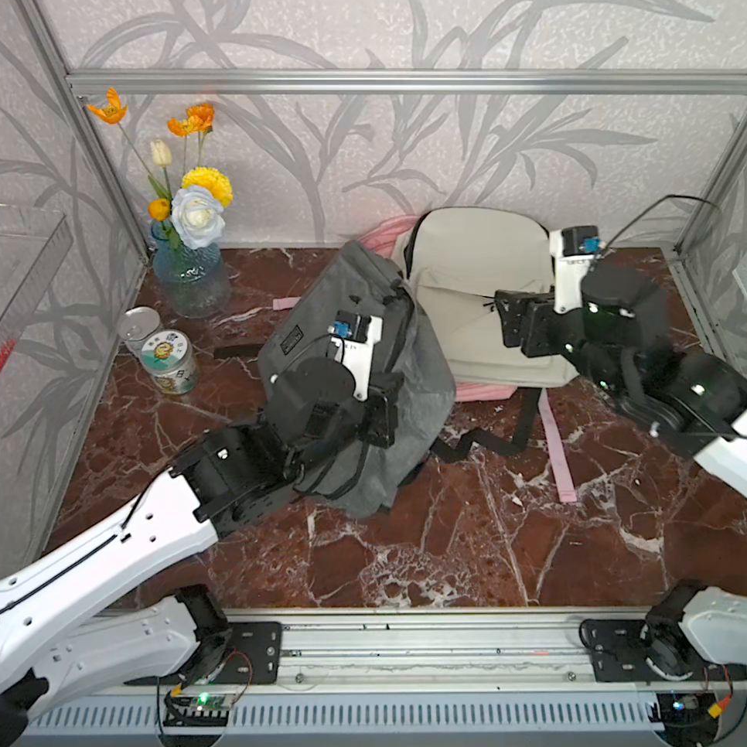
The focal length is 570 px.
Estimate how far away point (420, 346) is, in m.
0.770
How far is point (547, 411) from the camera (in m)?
0.974
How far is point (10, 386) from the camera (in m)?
0.855
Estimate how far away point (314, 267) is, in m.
1.210
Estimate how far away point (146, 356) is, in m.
0.955
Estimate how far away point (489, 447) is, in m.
0.943
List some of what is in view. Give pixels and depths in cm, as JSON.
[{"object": "beige backpack", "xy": [461, 267], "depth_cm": 109.6}, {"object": "grey backpack", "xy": [373, 479], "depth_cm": 72.1}, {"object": "pink backpack", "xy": [387, 236], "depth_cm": 118.6}, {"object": "blue glass vase", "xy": [193, 282], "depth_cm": 104.3}, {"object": "artificial flower bouquet", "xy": [193, 209], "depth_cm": 81.7}]
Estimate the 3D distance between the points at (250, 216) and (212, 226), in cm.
39.1
